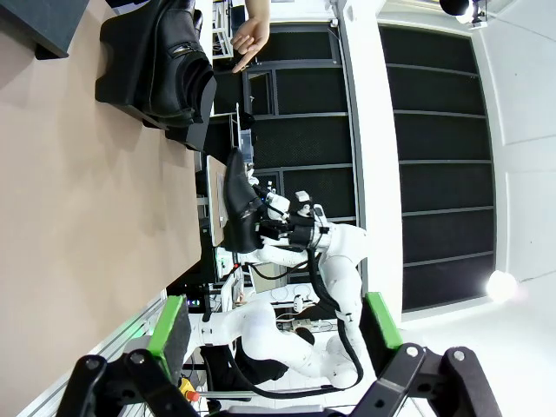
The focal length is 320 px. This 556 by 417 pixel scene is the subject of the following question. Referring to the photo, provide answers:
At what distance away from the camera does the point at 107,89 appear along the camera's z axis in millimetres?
440

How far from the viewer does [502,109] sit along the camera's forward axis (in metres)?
4.077

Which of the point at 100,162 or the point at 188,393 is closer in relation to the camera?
the point at 100,162

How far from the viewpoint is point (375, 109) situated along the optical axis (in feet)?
14.407

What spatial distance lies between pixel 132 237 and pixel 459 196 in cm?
518.8

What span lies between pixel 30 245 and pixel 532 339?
202.73 inches

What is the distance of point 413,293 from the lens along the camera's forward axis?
471.3 cm

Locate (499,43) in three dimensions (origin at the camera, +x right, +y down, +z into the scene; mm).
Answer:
(3684, -2814, 3729)

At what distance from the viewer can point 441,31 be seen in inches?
171.82

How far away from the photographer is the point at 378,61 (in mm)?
4339

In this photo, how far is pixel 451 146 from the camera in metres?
4.523

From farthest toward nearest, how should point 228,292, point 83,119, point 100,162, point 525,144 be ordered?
point 525,144 → point 228,292 → point 100,162 → point 83,119

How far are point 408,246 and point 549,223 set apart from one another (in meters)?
2.320

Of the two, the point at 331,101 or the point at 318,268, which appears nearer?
the point at 318,268

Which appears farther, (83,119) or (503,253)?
(503,253)

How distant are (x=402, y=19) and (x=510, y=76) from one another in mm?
2006

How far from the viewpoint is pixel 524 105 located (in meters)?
3.547

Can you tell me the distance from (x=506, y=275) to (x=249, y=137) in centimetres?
481.1

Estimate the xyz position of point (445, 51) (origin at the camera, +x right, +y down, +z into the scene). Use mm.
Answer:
(2903, -2793, 4391)

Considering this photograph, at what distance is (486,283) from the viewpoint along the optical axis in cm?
470.2

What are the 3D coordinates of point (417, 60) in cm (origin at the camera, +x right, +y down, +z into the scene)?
(231.5, -252.5, 441.6)

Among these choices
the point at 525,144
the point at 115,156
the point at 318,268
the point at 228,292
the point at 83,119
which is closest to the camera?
the point at 83,119

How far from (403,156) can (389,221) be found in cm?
103.0
